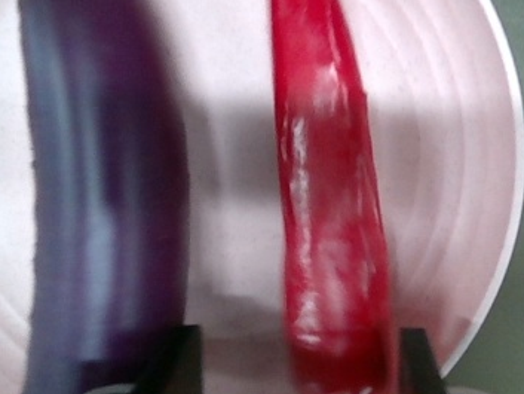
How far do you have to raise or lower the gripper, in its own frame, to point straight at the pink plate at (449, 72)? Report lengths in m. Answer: It's 0.081 meters up in the gripper's frame.
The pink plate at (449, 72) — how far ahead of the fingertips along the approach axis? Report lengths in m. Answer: Roughly 0.018 meters.
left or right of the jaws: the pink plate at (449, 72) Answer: I'd say right.
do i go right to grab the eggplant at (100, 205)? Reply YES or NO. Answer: NO
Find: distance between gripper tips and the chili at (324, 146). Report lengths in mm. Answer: approx 61 millimeters
